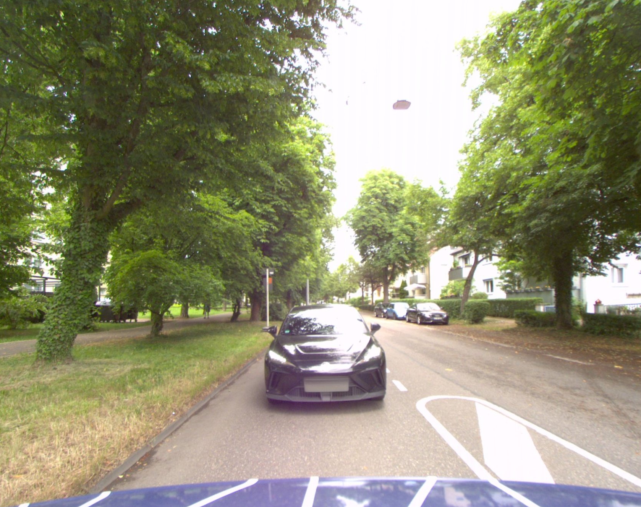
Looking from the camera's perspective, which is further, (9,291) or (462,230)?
(9,291)

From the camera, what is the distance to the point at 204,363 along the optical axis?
810 cm

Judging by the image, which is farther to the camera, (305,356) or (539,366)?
(539,366)

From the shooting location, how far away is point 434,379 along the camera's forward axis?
6.96m

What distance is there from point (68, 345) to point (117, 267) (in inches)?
171

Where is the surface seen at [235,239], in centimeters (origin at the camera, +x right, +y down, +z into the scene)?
(-337, -51, 1402)

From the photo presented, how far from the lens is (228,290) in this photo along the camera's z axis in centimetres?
1373

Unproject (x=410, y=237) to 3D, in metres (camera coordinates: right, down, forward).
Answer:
(9.10, -1.43, 35.81)

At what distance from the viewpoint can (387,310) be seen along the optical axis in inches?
1158

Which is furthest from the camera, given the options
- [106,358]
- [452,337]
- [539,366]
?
[452,337]

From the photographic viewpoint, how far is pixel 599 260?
13281mm

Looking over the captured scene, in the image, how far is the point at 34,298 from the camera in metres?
16.7

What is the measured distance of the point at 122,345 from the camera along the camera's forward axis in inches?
455

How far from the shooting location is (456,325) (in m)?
20.9

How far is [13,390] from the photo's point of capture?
17.4ft

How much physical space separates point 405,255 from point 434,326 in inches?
651

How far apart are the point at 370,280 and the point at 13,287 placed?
141 feet

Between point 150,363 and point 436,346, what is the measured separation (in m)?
8.89

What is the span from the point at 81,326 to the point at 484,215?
15421mm

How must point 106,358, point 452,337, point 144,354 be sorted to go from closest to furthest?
point 106,358
point 144,354
point 452,337

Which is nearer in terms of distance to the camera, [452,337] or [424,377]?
[424,377]

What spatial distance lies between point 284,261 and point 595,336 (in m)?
12.8

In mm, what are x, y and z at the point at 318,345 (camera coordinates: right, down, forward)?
(-35, 1500, 5493)
